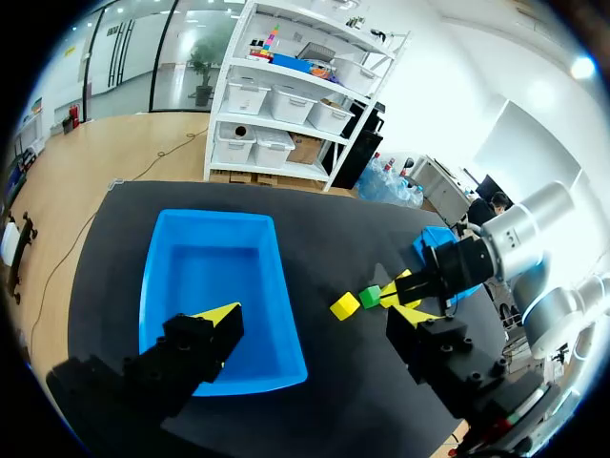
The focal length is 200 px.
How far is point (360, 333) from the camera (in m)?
0.299
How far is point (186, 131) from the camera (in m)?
1.671
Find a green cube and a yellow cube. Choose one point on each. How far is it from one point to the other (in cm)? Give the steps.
Green cube: at (369, 296), depth: about 33.0 cm
Yellow cube: at (348, 304), depth: about 29.5 cm
Difference across the image: about 4.3 cm
Depth difference = 33.0 - 29.5 = 3.5 cm
Straight-line distance = sqrt(difference across the image^2 + depth difference^2) = sqrt(4.3^2 + 3.5^2) = 5.5 cm
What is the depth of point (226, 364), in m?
0.195
